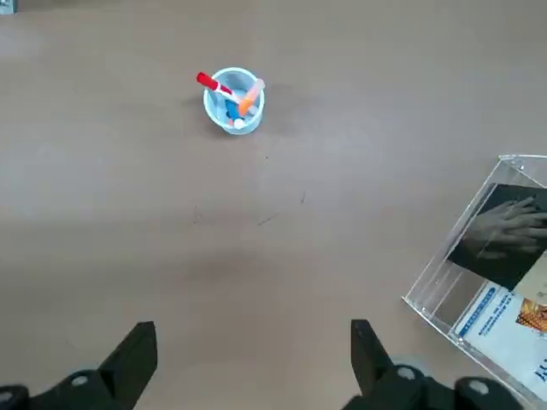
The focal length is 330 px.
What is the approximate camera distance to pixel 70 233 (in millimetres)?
612

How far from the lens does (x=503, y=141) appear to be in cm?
59.1

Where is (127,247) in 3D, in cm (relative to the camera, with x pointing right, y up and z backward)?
(-27.3, -7.6, -61.3)

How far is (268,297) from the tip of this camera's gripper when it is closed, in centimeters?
47.8

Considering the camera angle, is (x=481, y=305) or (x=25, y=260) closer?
(x=481, y=305)

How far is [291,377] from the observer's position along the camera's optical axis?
0.631m

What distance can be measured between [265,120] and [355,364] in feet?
1.674

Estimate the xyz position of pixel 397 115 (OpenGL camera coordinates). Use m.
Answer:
(0.220, 0.162, -0.589)

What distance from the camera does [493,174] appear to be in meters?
0.596

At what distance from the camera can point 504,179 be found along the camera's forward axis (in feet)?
1.957

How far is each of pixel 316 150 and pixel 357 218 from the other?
0.472 feet

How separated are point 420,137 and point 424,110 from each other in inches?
1.86

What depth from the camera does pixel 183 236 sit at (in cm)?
61.1

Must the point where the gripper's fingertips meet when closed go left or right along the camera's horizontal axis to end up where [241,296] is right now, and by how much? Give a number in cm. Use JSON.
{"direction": "left", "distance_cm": 5.4}

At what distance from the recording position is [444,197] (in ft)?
1.971

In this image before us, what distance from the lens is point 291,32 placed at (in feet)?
1.900

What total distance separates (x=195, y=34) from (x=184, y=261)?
0.409 metres

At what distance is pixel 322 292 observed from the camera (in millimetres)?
617

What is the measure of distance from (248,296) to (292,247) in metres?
0.125

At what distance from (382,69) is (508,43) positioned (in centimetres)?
22.4

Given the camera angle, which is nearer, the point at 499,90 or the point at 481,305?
the point at 481,305

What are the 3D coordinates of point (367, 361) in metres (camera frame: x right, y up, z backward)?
(0.030, -0.050, -0.107)

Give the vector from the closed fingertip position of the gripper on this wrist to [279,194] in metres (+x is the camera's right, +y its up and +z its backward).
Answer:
(0.018, 0.077, -0.447)

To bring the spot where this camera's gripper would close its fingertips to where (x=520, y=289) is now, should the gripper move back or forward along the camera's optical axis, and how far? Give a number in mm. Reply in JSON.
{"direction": "forward", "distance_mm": 297}
